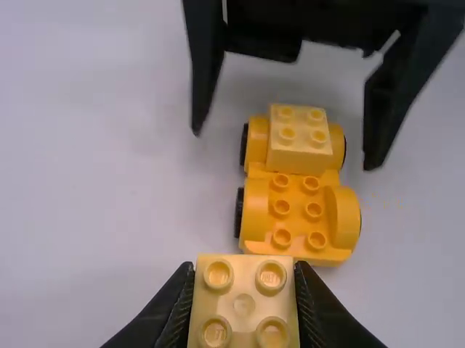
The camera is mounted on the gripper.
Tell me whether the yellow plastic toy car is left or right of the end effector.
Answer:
right
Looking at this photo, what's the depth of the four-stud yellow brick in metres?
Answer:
0.085
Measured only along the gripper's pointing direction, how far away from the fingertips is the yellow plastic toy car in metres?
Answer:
0.051
